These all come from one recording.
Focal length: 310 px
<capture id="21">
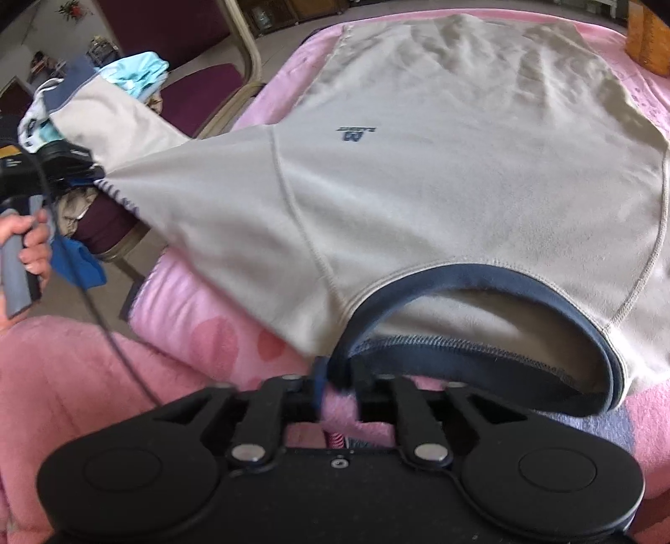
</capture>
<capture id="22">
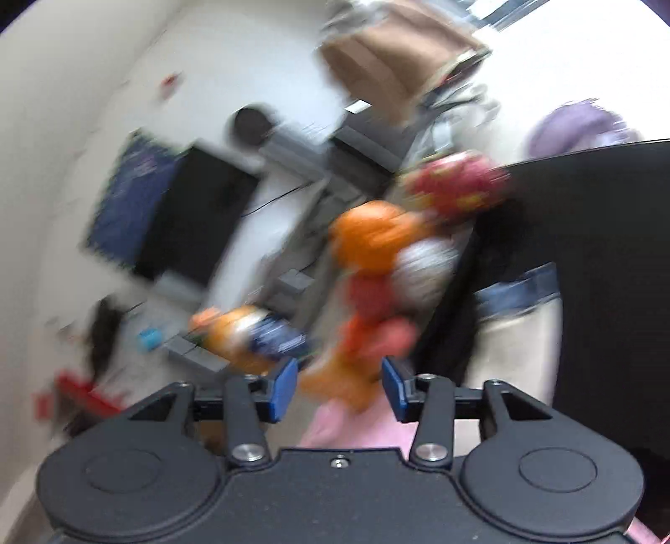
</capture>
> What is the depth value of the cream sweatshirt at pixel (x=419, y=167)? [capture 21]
212 mm
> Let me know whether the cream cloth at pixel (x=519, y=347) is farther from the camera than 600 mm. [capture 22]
no
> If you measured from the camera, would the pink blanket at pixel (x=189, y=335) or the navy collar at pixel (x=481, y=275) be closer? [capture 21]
the navy collar
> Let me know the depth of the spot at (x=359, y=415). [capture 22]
476 mm
